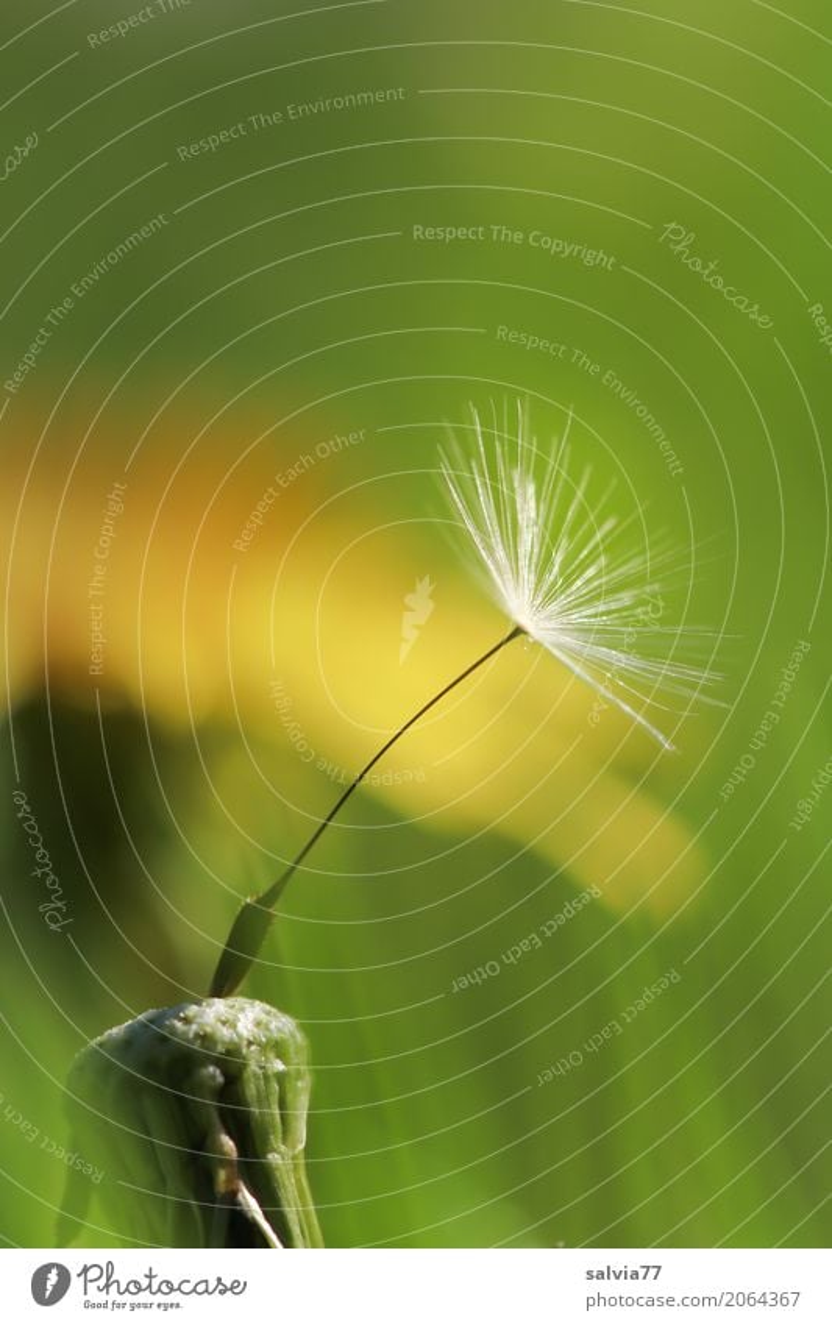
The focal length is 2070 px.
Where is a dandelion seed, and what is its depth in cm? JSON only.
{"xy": [539, 601], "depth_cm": 5.3}
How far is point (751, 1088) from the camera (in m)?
0.053
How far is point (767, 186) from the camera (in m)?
0.054
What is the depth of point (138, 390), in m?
0.052
